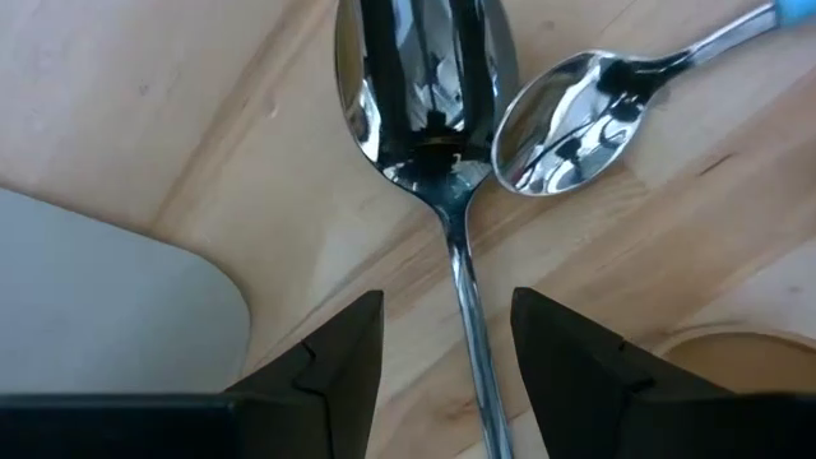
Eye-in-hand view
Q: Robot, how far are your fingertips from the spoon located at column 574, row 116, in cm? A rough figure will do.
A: That's about 6 centimetres.
